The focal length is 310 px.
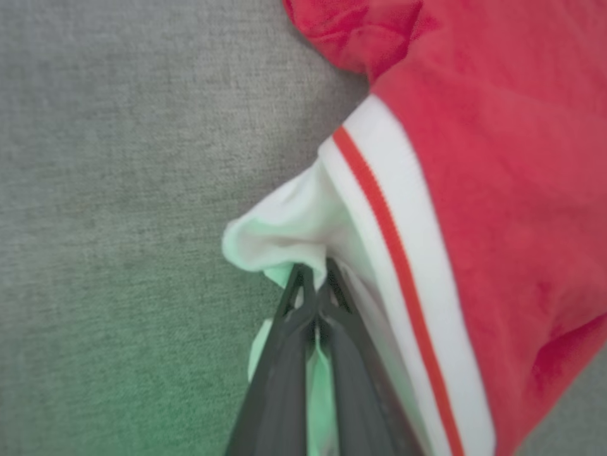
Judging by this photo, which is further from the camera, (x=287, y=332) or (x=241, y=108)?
(x=241, y=108)

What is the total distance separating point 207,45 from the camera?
10.4 cm

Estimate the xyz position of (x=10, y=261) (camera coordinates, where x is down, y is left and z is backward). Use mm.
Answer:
(10, 85, -90)

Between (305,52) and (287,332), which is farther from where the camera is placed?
(305,52)

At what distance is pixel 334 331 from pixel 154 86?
0.093 meters

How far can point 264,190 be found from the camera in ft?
0.341

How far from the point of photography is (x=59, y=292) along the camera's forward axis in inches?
3.63

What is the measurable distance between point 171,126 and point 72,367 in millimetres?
79

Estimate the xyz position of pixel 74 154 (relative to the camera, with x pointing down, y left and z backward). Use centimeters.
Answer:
(-2.2, 6.9, -9.4)

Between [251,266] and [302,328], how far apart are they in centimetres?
3.0

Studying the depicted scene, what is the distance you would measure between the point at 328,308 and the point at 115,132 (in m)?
0.084

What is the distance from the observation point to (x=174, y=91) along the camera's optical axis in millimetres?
101

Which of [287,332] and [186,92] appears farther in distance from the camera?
[186,92]

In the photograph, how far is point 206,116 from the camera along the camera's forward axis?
0.334 ft

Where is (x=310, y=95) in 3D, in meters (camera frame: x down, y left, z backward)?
(-0.047, -0.003, -0.109)

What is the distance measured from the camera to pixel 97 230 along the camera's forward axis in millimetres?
94

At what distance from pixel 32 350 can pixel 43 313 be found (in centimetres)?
1.1

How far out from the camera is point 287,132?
0.106 metres

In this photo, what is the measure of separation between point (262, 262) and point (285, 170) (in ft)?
0.106

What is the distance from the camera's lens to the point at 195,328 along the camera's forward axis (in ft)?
0.328

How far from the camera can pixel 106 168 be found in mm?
95
